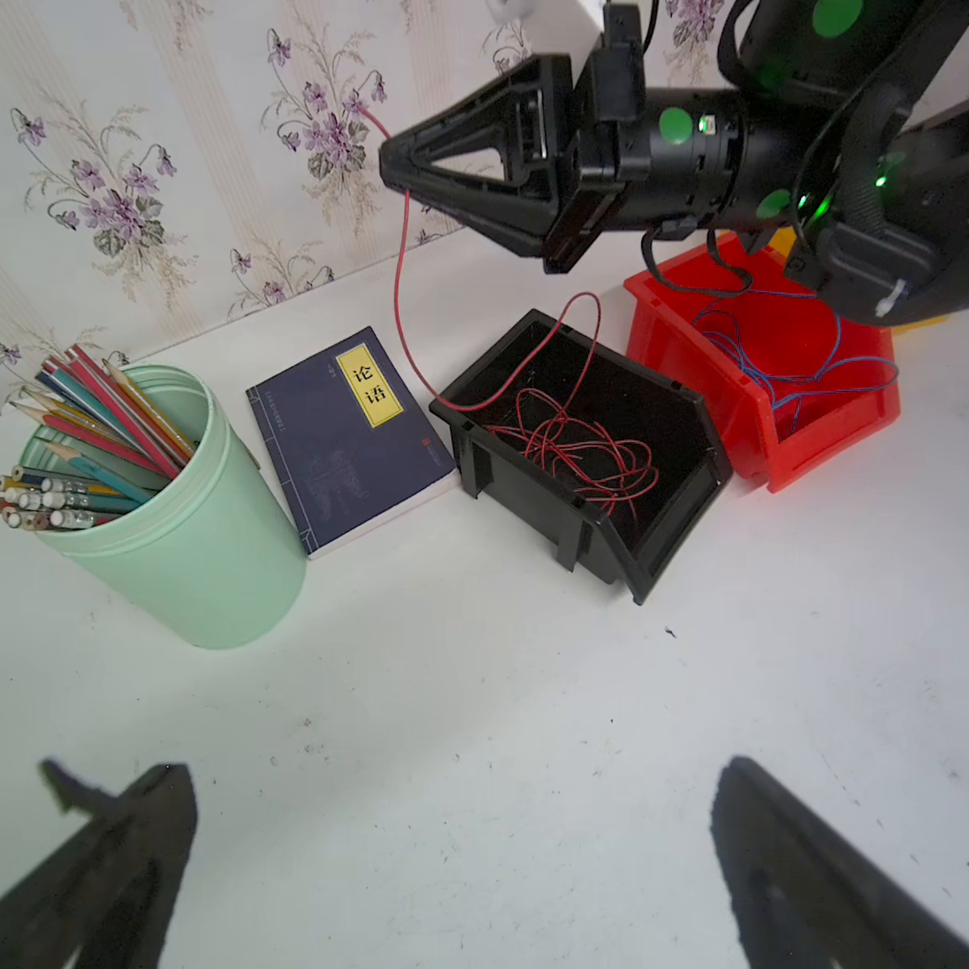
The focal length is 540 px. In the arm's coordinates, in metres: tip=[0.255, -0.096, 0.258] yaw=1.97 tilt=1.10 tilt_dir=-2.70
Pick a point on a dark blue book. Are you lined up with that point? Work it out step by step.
Dark blue book: pixel (358, 452)
Spot straight below the gripper: (490, 861)
Gap right in the picture ≈ -0.099 m
Gap up in the picture ≈ 0.263 m
Picture right, in the arm's axes = (cos(yaw), sin(yaw)) = (cos(1.97), sin(1.97)) = (-0.389, 0.921)
Picture up, in the arm's axes = (-sin(yaw), cos(yaw)) = (-0.921, -0.389)
Move = gap right × picture right + gap up × picture up = -0.099 × (-0.389, 0.921) + 0.263 × (-0.921, -0.389) = (-0.204, -0.193) m
Goal = tip + move = (0.255, -0.096) + (-0.204, -0.193) = (0.051, -0.289) m
Distance to move = √((-0.204)² + (-0.193)²) = 0.281 m
Lined up (within 0.02 m)? 0.281 ≥ 0.02, so no
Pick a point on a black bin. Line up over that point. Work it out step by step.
Black bin: pixel (643, 405)
Spot straight below the gripper: (490, 861)
Gap right in the picture ≈ 0.120 m
Gap up in the picture ≈ 0.251 m
Picture right, in the arm's axes = (cos(yaw), sin(yaw)) = (cos(1.97), sin(1.97)) = (-0.389, 0.921)
Picture up, in the arm's axes = (-sin(yaw), cos(yaw)) = (-0.921, -0.389)
Move = gap right × picture right + gap up × picture up = 0.120 × (-0.389, 0.921) + 0.251 × (-0.921, -0.389) = (-0.278, 0.013) m
Goal = tip + move = (0.255, -0.096) + (-0.278, 0.013) = (-0.023, -0.083) m
Distance to move = √((-0.278)² + 0.013²) = 0.278 m
Lined up before the move (within 0.02 m)? 0.278 ≥ 0.02, so no
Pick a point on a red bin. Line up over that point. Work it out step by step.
Red bin: pixel (778, 446)
Spot straight below the gripper: (490, 861)
Gap right in the picture ≈ 0.203 m
Gap up in the picture ≈ 0.215 m
Picture right, in the arm's axes = (cos(yaw), sin(yaw)) = (cos(1.97), sin(1.97)) = (-0.389, 0.921)
Picture up, in the arm's axes = (-sin(yaw), cos(yaw)) = (-0.921, -0.389)
Move = gap right × picture right + gap up × picture up = 0.203 × (-0.389, 0.921) + 0.215 × (-0.921, -0.389) = (-0.277, 0.103) m
Goal = tip + move = (0.255, -0.096) + (-0.277, 0.103) = (-0.022, 0.007) m
Distance to move = √((-0.277)² + 0.103²) = 0.296 m
Lined up before the move (within 0.02 m)? 0.296 ≥ 0.02, so no
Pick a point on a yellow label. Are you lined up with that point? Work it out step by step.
Yellow label: pixel (374, 395)
Spot straight below the gripper: (490, 861)
Gap right in the picture ≈ -0.090 m
Gap up in the picture ≈ 0.321 m
Picture right, in the arm's axes = (cos(yaw), sin(yaw)) = (cos(1.97), sin(1.97)) = (-0.389, 0.921)
Picture up, in the arm's axes = (-sin(yaw), cos(yaw)) = (-0.921, -0.389)
Move = gap right × picture right + gap up × picture up = -0.090 × (-0.389, 0.921) + 0.321 × (-0.921, -0.389) = (-0.261, -0.208) m
Goal = tip + move = (0.255, -0.096) + (-0.261, -0.208) = (-0.006, -0.304) m
Distance to move = √((-0.261)² + (-0.208)²) = 0.334 m
Lined up (within 0.02 m)? 0.334 ≥ 0.02, so no
